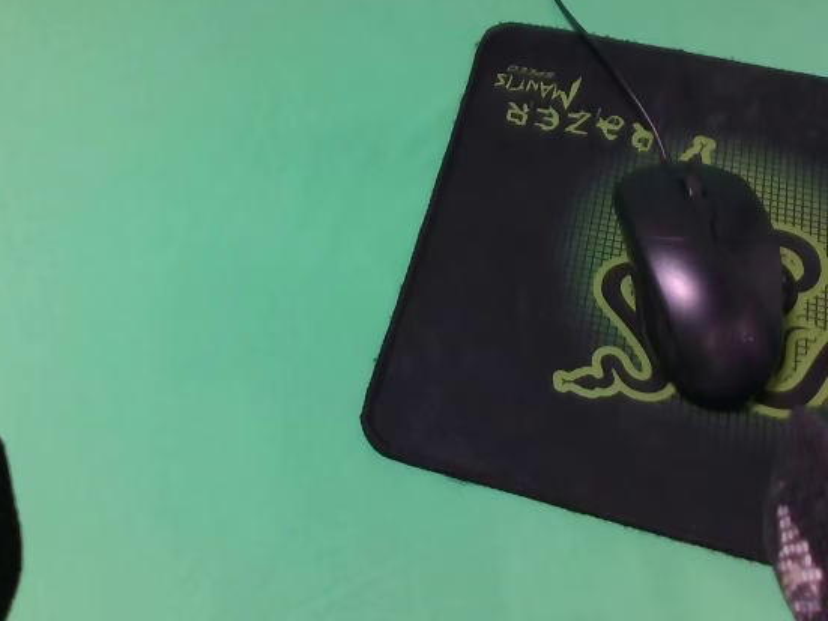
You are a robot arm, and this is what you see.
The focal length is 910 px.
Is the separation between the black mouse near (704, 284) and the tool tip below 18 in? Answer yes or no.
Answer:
Yes
